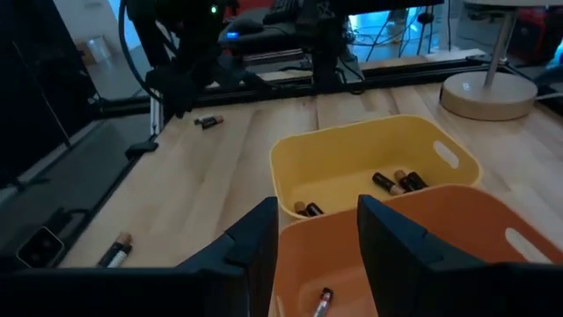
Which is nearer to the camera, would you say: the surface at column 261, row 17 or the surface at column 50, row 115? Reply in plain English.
The nearer one is the surface at column 261, row 17.
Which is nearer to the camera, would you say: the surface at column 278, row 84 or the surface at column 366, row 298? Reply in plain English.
The nearer one is the surface at column 366, row 298.
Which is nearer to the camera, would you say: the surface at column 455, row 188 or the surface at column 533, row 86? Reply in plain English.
The nearer one is the surface at column 455, row 188.
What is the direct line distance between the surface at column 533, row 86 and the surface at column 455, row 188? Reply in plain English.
0.358 m or so.
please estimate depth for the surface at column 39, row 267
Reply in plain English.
Somewhere near 0.328 m.
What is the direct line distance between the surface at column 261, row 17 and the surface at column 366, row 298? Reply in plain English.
approx 1.049 m
